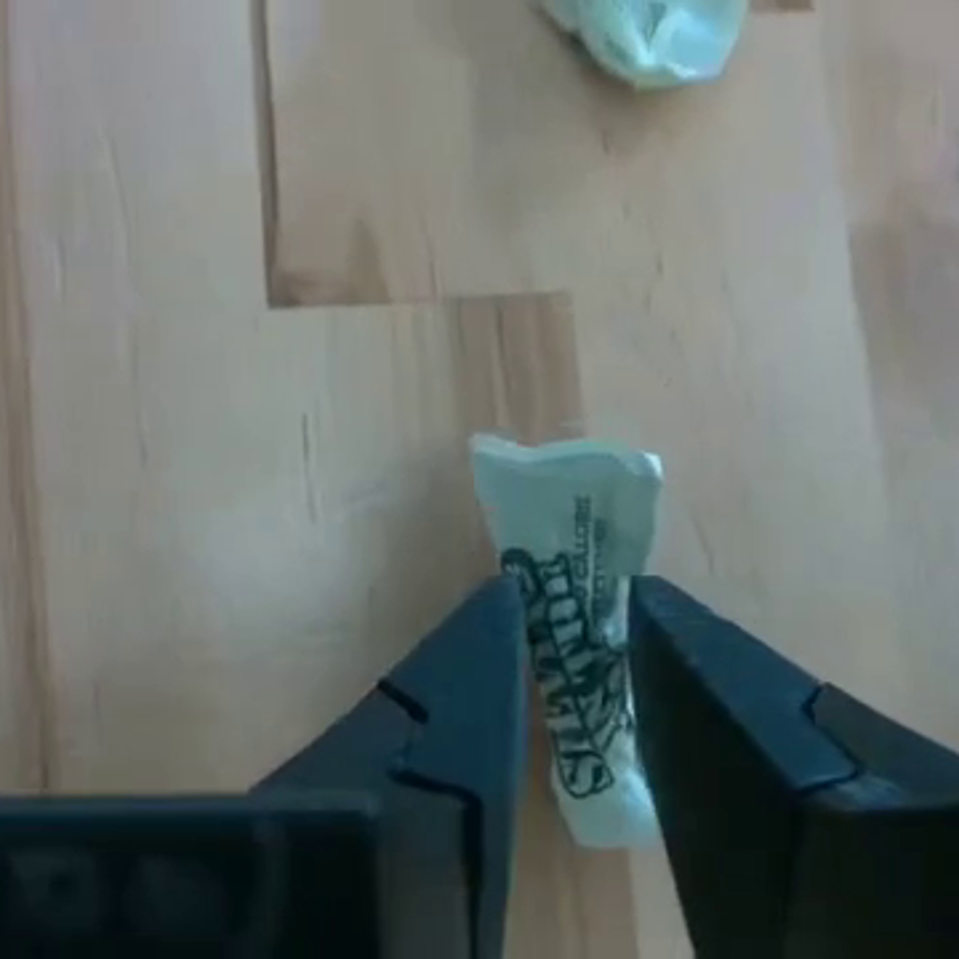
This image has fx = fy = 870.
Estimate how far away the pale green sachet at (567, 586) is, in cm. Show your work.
Physical span ≈ 5.0 cm
Edges: (567, 443), (567, 824)
Span in the image = 824 - 443 = 381 px
Depth = focal length · physical span / span in the image = 870 · 5.0 / 381 = 11.4 cm
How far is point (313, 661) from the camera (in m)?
0.116
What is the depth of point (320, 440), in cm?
12.0
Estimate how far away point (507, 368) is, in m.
0.124
